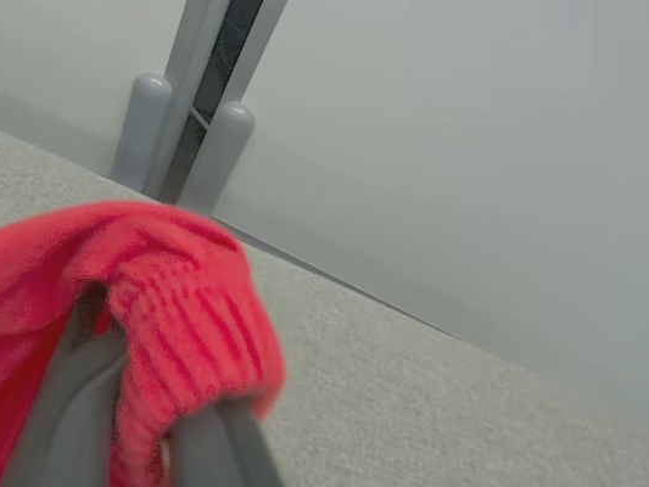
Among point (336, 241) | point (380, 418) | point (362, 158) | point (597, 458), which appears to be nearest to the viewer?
point (380, 418)

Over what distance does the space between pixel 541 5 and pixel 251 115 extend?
0.233 m

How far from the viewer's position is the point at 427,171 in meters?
0.581

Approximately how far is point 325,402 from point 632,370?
57.8cm

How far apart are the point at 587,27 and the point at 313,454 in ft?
1.240

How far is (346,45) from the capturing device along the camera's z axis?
49.7cm

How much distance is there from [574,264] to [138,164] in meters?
0.430

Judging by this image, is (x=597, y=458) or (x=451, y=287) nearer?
(x=597, y=458)

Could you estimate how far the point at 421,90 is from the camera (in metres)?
0.523

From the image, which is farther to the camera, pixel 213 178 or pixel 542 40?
pixel 213 178

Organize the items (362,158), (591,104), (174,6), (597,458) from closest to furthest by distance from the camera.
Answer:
(597,458)
(174,6)
(591,104)
(362,158)

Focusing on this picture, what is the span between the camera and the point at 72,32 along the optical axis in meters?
0.487

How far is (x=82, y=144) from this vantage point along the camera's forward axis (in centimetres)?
57.7

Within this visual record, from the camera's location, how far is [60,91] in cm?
53.1

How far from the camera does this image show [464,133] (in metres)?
0.550

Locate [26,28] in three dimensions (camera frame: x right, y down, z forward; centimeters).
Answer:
(-26.2, -19.6, 48.4)

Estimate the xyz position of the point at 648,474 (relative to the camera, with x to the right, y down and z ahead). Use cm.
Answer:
(16.0, 11.7, 35.7)

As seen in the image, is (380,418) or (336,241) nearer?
(380,418)

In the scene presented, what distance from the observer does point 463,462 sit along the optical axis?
0.294m

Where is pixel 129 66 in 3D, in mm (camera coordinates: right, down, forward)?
(-172, -163, 515)

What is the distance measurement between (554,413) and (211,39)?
365 mm

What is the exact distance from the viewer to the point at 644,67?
1.640ft

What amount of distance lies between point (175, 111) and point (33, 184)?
0.294 metres
